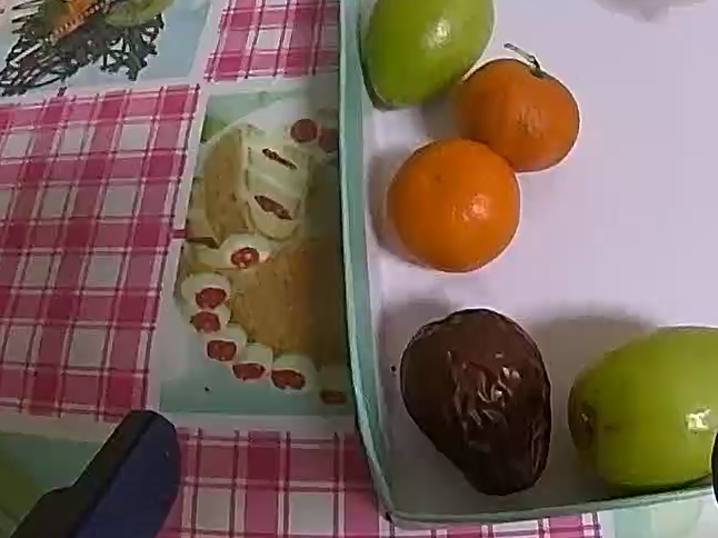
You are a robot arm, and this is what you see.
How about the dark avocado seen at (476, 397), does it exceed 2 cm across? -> Yes.
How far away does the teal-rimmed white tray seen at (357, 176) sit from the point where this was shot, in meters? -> 0.188 m.
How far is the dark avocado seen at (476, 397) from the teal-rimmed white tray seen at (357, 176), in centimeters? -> 7.3 cm.
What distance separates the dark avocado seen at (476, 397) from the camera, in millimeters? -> 148 mm.
